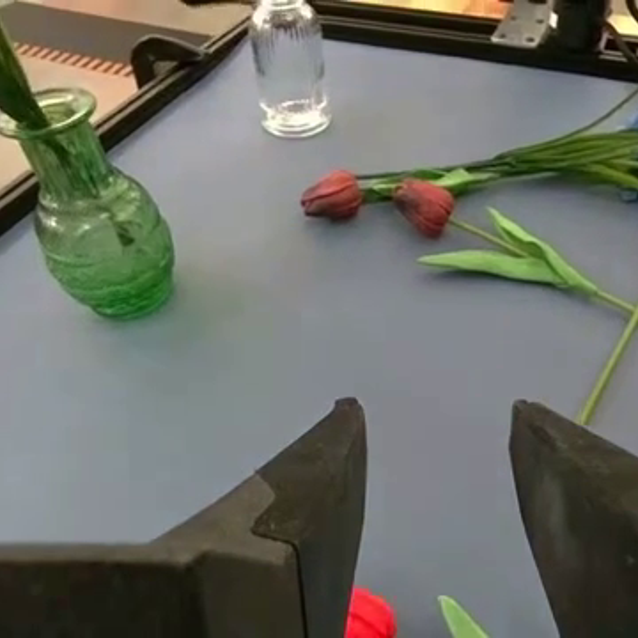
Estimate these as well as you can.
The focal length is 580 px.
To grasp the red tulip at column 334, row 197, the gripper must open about 44 millimetres.
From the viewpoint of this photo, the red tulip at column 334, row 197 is 420 millimetres away.
